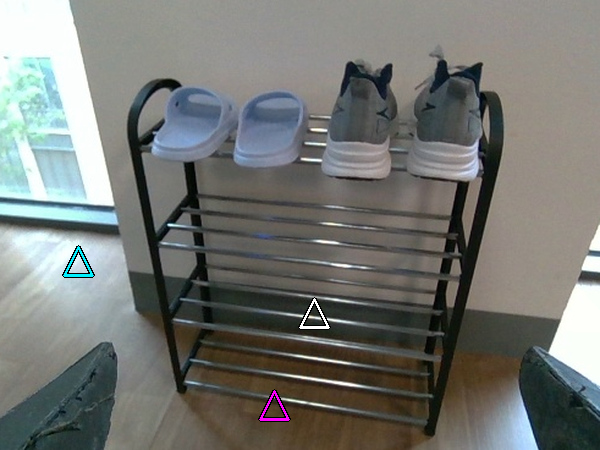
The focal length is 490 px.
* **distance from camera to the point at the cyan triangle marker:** 54.4 inches
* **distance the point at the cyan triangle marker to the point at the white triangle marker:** 31.3 inches
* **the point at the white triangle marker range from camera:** 37.9 inches
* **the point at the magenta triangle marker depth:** 36.0 inches
